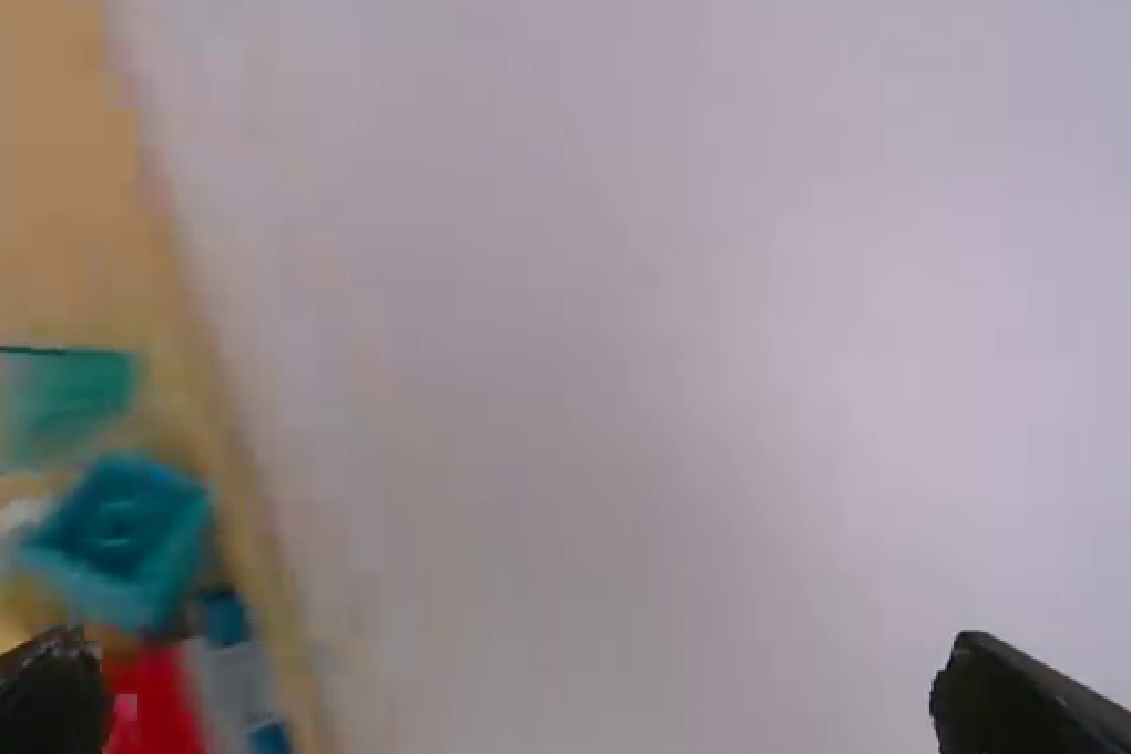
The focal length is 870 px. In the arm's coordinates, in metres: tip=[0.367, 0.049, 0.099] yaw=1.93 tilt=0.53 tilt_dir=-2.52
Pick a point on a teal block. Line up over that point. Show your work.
Teal block: pixel (120, 542)
Spot straight below the gripper: (590, 527)
Offset right in the picture ≈ -0.111 m
Offset up in the picture ≈ -0.002 m
Picture right, in the arm's axes = (cos(yaw), sin(yaw)) = (cos(1.93), sin(1.93)) = (-0.352, 0.936)
Picture up, in the arm's axes = (-sin(yaw), cos(yaw)) = (-0.936, -0.352)
Move = offset right · picture right + offset up · picture up = -0.111 · (-0.352, 0.936) + (-0.002) · (-0.936, -0.352) = (0.041, -0.103) m
Target = tip + move = (0.367, 0.049) + (0.041, -0.103) = (0.408, -0.054) m
Distance to move = √(0.041² + (-0.103)²) = 0.111 m
Lined up already (within 0.02 m)? 0.111 ≥ 0.02, so no
